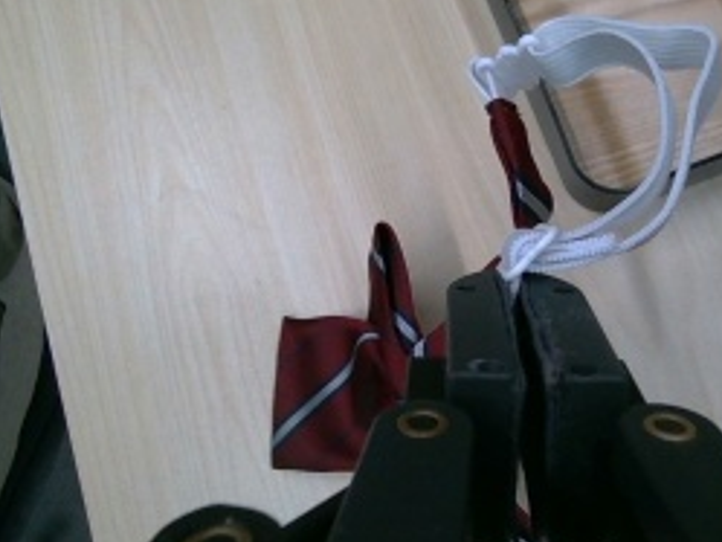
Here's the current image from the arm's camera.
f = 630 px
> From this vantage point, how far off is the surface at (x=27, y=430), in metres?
0.376 m.
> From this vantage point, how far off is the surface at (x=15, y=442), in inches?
14.2 in.
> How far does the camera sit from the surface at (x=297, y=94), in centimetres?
28.8 cm.
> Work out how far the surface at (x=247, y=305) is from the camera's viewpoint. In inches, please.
10.8 in.
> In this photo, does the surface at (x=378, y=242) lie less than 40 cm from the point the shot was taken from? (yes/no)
Yes.
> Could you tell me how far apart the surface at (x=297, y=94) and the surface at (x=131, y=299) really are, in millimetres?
115 mm.
